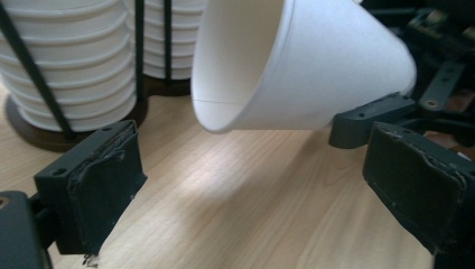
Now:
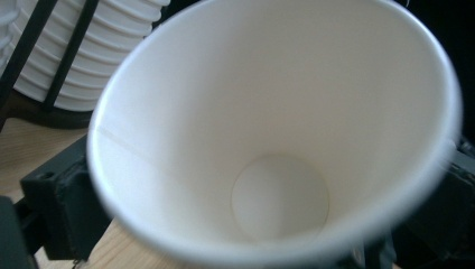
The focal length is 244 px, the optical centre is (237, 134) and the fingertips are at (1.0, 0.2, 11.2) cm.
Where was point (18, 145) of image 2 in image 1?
[161, 113]
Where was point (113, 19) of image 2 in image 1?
out of view
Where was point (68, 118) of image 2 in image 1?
[185, 85]
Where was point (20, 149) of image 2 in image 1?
[163, 115]
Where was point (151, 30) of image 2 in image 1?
out of view
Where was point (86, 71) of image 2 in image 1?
[183, 41]
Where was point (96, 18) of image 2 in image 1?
out of view
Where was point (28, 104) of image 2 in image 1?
[157, 83]
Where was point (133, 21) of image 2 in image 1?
out of view
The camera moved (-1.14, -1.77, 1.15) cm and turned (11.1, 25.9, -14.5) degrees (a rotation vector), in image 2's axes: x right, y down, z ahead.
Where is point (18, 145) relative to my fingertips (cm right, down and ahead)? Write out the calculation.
In image 1: (161, 113)
Lens distortion: small
Without the rotation = (161, 113) rotated by (-11.1, -25.9, 14.5) degrees = (15, 121)
Shift in y = 121 - 145 = -24 px
Pixels from centre = 121 - 134 = -13 px
Depth = (focal length · move down - pixels from centre · move ahead) / shift = (244 · (-1.77) - (-13) · 1.15) / (-24) = (-431.88 - (-14.95)) / (-24) = -416.93 / (-24) = 17.4 cm
Right of the camera ≈ -15.8 cm
Down from the camera ≈ 0.8 cm
Offset = (right, down, depth) - fingertips = (-15.8, 0.8, 17.4) - (1.0, 0.2, 11.2) = (-16.8, 0.6, 6.2) cm
Would closing now pinch that exact spot? no
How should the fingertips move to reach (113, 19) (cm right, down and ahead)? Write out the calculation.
In image 1: out of view, so can't triangulate
Depth ≈ 16.8 cm
Right of the camera = (x - centre x) · depth / focal length = (113 - 237) · 16.8 / 244 = -8.5 cm
Down from the camera = (y - centre y) · depth / focal length = (19 - 134) · 16.8 / 244 = -7.9 cm
Offset = (right, down, depth) - fingertips = (-8.5, -7.9, 16.8) - (1.0, 0.2, 11.2) = (-9.5, -8.1, 5.6) cm
Would closing now pinch that exact spot? no
